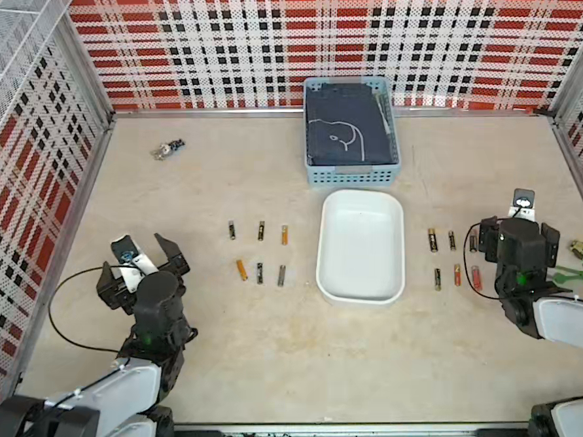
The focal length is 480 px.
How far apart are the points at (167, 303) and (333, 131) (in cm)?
55.1
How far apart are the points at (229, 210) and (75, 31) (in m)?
0.54
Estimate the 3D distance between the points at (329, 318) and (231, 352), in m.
0.19
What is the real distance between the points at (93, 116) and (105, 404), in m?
0.88
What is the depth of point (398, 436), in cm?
77.9
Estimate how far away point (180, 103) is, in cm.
127.7
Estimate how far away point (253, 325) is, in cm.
89.2
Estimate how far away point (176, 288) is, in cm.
67.2
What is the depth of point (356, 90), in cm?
120.8
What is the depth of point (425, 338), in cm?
87.6
